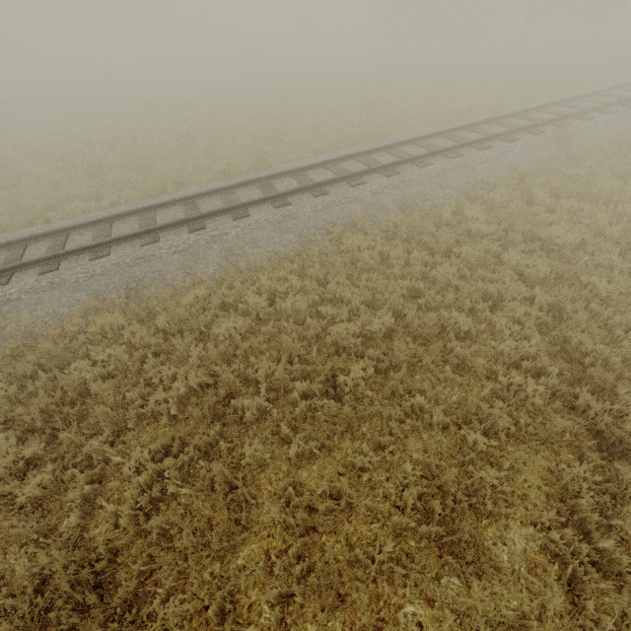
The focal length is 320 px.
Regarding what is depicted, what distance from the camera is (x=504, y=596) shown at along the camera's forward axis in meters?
3.36

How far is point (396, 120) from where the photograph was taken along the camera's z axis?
1438 cm

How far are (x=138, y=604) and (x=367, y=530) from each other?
9.03 feet

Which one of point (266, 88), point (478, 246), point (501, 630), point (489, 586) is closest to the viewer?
point (501, 630)

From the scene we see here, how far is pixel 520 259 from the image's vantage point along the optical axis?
6707 mm

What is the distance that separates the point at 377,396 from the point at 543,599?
278cm

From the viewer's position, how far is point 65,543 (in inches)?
152

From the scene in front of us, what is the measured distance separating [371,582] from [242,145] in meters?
16.8

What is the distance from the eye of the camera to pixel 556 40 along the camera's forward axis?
2831 centimetres

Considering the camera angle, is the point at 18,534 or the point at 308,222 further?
the point at 308,222

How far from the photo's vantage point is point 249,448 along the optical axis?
446 centimetres

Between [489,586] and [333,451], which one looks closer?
[489,586]

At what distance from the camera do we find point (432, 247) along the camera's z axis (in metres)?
8.02

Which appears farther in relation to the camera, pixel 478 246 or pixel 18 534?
pixel 478 246

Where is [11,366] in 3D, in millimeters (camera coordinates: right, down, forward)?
(-6082, 1015, 6309)

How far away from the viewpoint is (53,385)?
576cm

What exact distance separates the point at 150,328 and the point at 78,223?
4.78 m

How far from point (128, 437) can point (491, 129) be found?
15029 millimetres

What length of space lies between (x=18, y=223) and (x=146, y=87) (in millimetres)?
28263

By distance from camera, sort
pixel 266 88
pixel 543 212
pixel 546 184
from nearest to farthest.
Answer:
pixel 543 212, pixel 546 184, pixel 266 88

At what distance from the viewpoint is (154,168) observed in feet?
44.2
